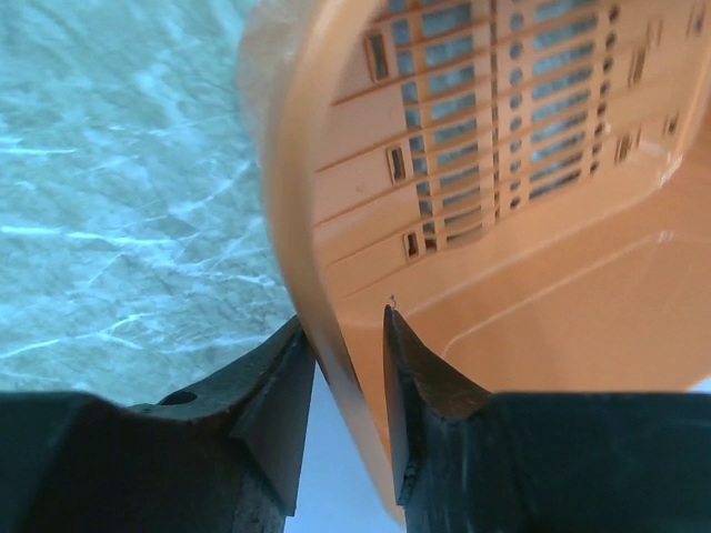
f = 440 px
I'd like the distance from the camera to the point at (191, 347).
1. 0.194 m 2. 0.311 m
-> 2.
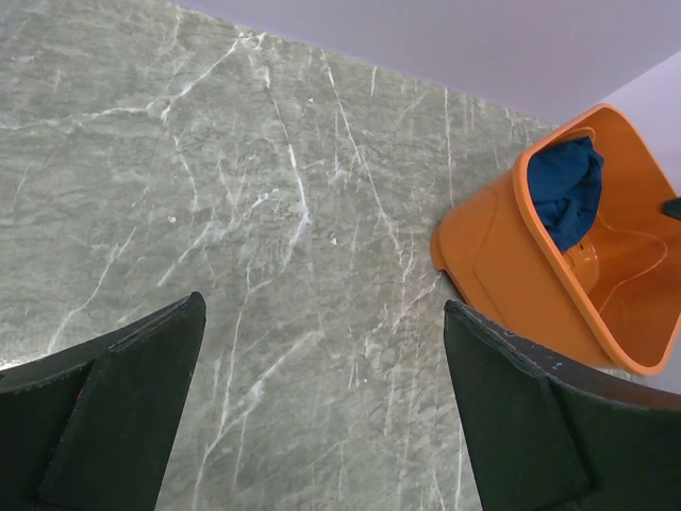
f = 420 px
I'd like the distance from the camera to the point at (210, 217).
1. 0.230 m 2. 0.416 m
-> 2.
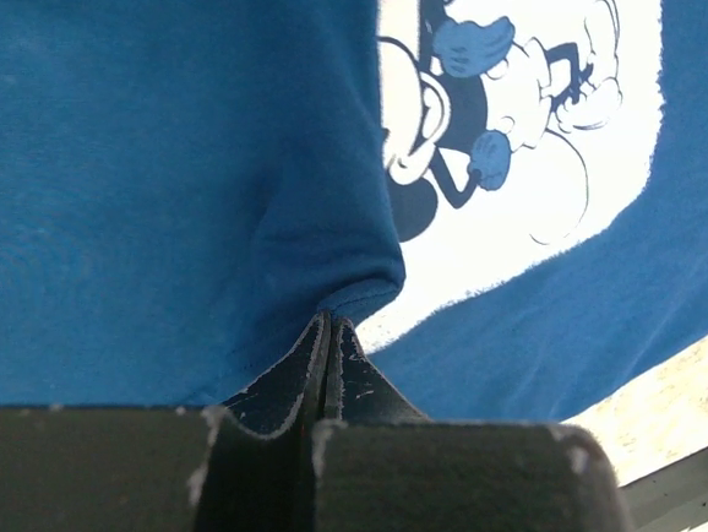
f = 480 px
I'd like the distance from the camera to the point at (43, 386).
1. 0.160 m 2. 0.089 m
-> 1.
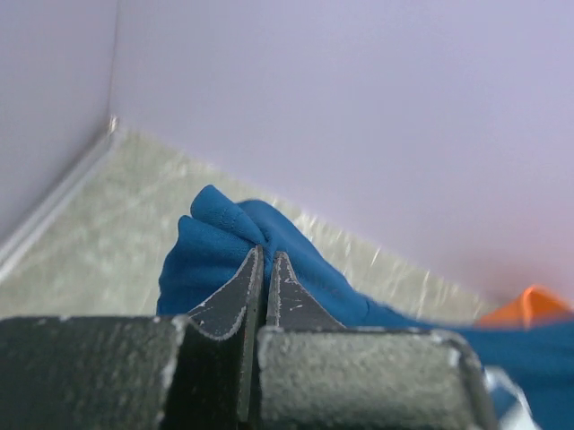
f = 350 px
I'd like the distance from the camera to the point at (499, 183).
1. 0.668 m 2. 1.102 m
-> 1.
